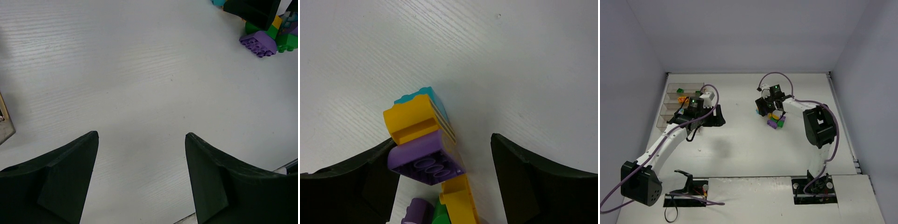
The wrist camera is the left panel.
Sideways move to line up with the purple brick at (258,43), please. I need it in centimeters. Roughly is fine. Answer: 20 centimeters right
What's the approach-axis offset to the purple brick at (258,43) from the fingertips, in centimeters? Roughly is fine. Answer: 21 centimeters
